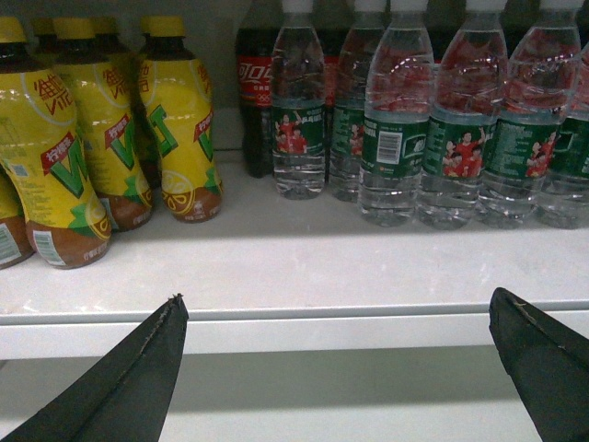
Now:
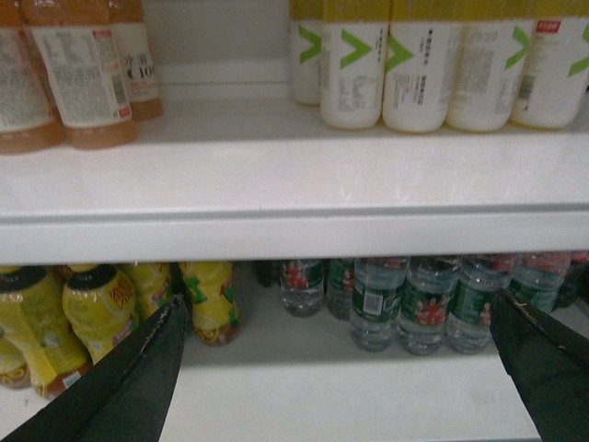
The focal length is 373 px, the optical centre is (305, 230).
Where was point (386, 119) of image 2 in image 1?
out of view
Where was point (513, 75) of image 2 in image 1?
out of view
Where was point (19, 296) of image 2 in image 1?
out of view
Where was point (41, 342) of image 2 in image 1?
out of view
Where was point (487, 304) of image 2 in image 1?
[536, 144]
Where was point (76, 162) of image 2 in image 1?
out of view
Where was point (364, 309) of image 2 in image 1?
[378, 159]
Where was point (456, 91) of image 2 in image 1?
out of view
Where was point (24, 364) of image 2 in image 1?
out of view
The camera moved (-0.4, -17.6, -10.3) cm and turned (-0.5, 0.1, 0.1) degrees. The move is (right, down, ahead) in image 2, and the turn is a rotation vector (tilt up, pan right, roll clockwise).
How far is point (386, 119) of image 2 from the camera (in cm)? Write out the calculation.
Same point in image 1: out of view, so can't triangulate
Estimated depth ≈ 38.8 cm
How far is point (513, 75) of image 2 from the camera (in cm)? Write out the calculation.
Same point in image 1: out of view, so can't triangulate
Estimated depth ≈ 34.7 cm
